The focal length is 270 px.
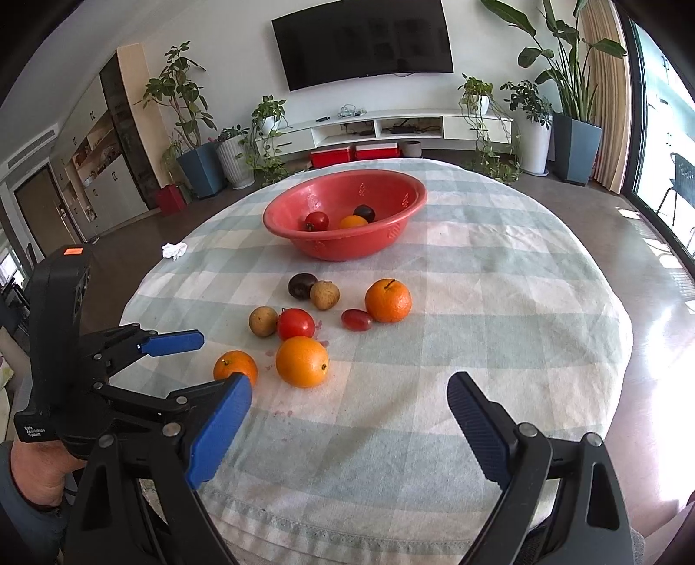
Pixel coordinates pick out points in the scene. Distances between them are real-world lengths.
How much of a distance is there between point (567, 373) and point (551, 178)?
2.169m

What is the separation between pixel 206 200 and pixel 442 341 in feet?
9.063

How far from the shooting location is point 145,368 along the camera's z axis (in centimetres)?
23.2

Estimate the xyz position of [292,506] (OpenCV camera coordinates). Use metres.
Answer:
(-0.035, 0.128, 0.128)

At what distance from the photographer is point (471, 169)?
1573 mm

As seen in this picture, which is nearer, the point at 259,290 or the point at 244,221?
the point at 259,290

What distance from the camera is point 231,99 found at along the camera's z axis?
1764mm

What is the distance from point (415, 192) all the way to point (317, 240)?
5.28 inches

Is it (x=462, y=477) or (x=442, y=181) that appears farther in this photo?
(x=442, y=181)

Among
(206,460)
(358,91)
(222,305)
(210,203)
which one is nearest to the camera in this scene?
(206,460)

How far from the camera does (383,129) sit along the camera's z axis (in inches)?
71.19

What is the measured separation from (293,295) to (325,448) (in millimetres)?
150

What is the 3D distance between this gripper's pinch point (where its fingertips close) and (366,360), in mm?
77

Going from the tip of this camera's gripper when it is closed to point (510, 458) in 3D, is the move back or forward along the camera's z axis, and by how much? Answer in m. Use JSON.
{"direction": "back", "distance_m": 0.071}

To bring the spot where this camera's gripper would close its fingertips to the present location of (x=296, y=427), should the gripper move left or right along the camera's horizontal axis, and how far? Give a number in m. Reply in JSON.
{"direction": "left", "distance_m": 0.039}

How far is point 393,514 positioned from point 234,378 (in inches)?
4.74

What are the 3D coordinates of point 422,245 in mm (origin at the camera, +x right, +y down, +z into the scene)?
(86, -66, 296)

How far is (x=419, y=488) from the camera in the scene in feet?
0.420

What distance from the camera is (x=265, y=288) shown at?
0.956 ft

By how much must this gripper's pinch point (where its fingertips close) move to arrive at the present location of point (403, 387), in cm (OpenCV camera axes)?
(3.8, 2.5, 5.3)

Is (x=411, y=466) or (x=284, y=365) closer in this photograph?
(x=411, y=466)

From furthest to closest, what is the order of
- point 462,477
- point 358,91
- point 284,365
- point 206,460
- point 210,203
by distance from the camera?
point 210,203
point 358,91
point 284,365
point 462,477
point 206,460

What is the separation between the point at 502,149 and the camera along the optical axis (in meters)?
1.530

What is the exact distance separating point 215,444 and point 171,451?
18mm

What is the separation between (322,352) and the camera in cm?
18.6

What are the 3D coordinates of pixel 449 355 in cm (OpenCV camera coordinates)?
(7.8, 4.2, 19.3)

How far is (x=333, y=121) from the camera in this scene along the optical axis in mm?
1712
